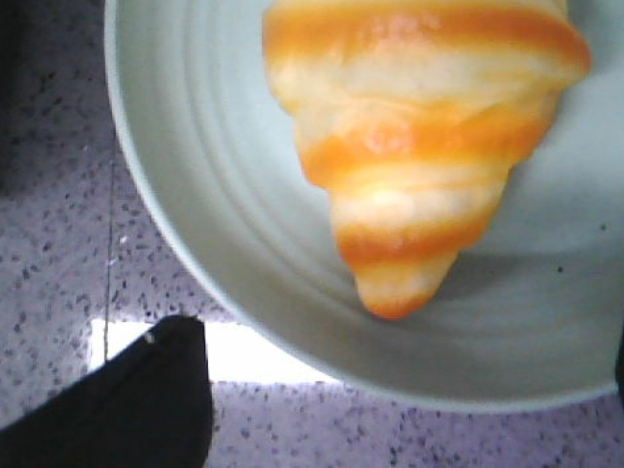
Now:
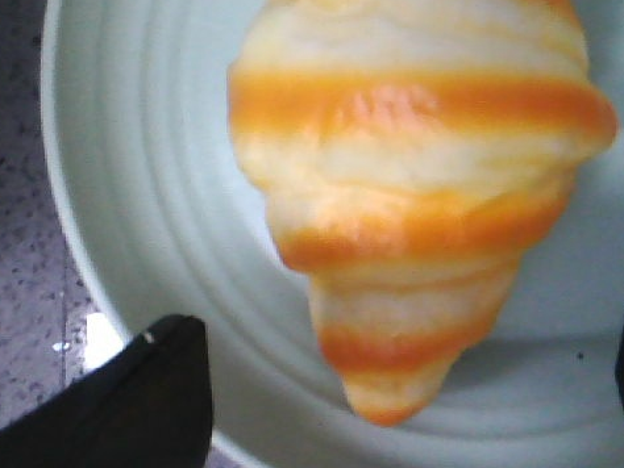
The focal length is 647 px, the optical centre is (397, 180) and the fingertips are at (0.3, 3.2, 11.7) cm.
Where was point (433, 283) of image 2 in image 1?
[435, 185]
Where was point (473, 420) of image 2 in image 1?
[467, 320]
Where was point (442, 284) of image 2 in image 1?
[443, 186]
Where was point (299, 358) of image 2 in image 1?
[321, 270]
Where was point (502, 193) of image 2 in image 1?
[493, 104]
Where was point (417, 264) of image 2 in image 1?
[422, 166]
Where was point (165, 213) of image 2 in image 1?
[203, 144]
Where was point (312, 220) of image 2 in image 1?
[335, 128]
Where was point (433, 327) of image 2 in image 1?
[434, 224]
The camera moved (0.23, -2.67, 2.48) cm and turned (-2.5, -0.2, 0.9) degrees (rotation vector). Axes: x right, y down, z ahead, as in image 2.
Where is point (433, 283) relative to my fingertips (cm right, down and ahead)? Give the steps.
Match in image 1: (435, 185)
Lens distortion: small
Corrected for the turn = (435, 185) rotated by (2.5, 0.2, -0.9) degrees = (437, 156)
Shift in y = 156 - 283 = -127 px
Pixels from centre = 156 - 180 = -24 px
Depth = (focal length × move down - pixels from centre × move ahead) / shift = (647 × (-2.67) - (-24) × 2.48) / (-127) = (-1727.49 - (-59.52)) / (-127) = -1667.97 / (-127) = 13.1 cm
Right of the camera = (x - centre x) × depth / focal length = (433 - 397) × 13.1 / 647 = 0.7 cm
Down from the camera = (y - centre y) × depth / focal length = (283 - 180) × 13.1 / 647 = 2.1 cm
Offset = (right, down, depth) - fingertips = (0.7, 2.1, 13.1) - (0.3, 3.2, 11.7) = (0.4, -1.1, 1.4) cm
Between the fingers? no
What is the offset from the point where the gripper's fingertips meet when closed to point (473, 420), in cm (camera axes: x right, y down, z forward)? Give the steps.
Match in image 1: (467, 320)
Lens distortion: small
Corrected for the turn = (467, 320) rotated by (2.5, 0.2, -0.9) degrees = (471, 290)
Shift in y = 290 - 420 = -130 px
Pixels from centre = 290 - 180 = 110 px
Depth = (focal length × move down - pixels from centre × move ahead) / shift = (647 × (-2.67) - 110 × 2.48) / (-130) = (-1727.49 - 272.8) / (-130) = -2000.29 / (-130) = 15.4 cm
Right of the camera = (x - centre x) × depth / focal length = (473 - 397) × 15.4 / 647 = 1.8 cm
Down from the camera = (y - centre y) × depth / focal length = (420 - 180) × 15.4 / 647 = 5.7 cm
Offset = (right, down, depth) - fingertips = (1.8, 5.7, 15.4) - (0.3, 3.2, 11.7) = (1.5, 2.5, 3.7) cm
Between the fingers? no
